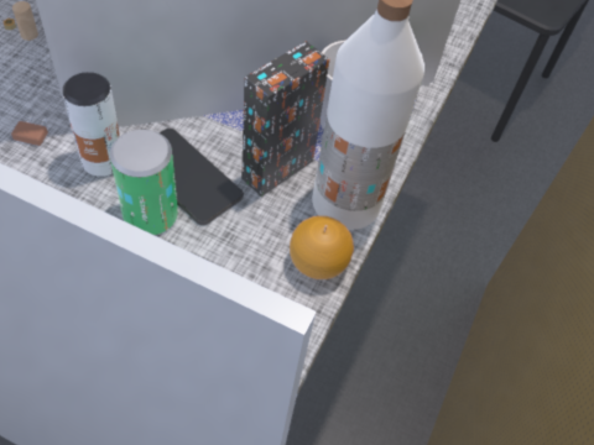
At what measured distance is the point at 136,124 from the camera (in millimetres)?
926

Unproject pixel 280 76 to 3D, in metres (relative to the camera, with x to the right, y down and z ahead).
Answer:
(-0.018, -0.157, 0.747)

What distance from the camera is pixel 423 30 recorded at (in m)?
0.92

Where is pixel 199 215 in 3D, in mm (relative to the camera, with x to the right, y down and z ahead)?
(-118, -8, 842)

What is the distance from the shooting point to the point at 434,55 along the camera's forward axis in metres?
0.97

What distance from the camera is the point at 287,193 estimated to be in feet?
2.90

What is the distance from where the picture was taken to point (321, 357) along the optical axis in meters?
1.77

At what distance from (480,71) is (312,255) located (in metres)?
1.85

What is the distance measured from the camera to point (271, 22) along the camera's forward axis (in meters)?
0.84

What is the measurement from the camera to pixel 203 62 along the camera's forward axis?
86.7 cm

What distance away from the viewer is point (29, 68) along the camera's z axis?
3.175 feet

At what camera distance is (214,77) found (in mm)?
893

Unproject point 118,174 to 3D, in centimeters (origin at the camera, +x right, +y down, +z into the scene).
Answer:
(-19.1, -5.1, 74.2)
